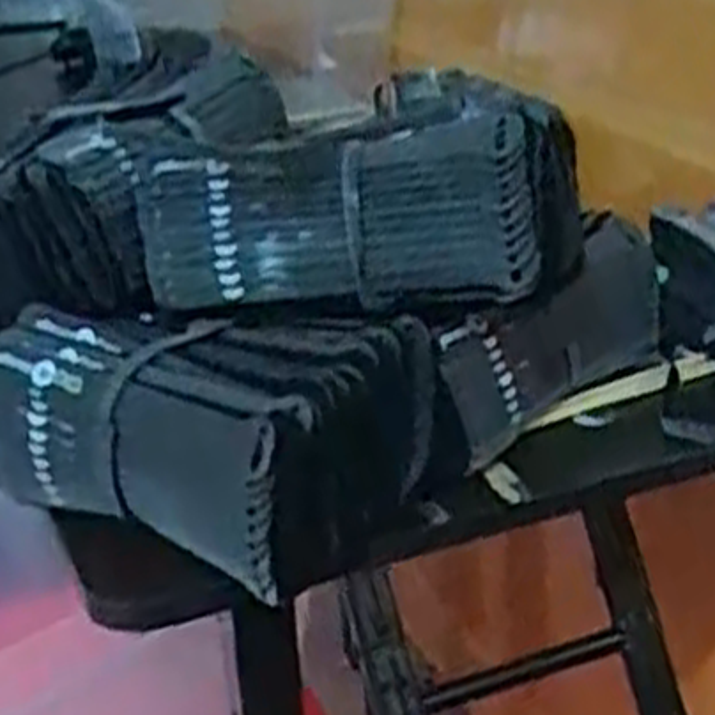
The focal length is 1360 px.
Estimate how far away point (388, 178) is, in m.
0.650
